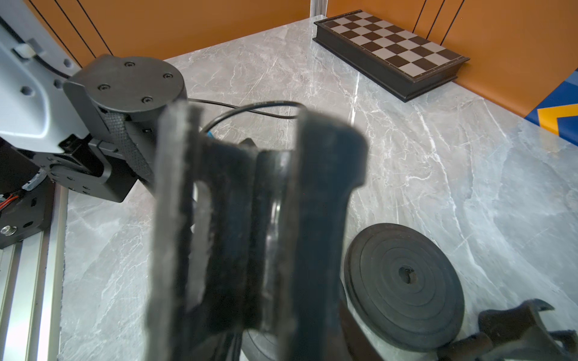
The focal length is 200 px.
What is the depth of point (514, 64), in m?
0.364
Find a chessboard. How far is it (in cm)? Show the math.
Location: (366, 40)
Endpoints: (315, 23), (443, 82)
Span in the image = sqrt((443 - 315)**2 + (82 - 23)**2) = 141 px
Real span ~ 32.5 cm
Depth = focal length * real span / span in the image = 200 * 32.5 / 141 = 46.1 cm
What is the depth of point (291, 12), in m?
0.649
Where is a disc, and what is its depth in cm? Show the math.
Location: (402, 281)
Endpoints: (364, 321), (444, 254)
Span in the image = sqrt((444 - 364)**2 + (321 - 254)**2) = 104 px
Real span ~ 10.7 cm
Depth = focal length * real span / span in the image = 200 * 10.7 / 104 = 20.6 cm
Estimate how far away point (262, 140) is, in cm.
34.3
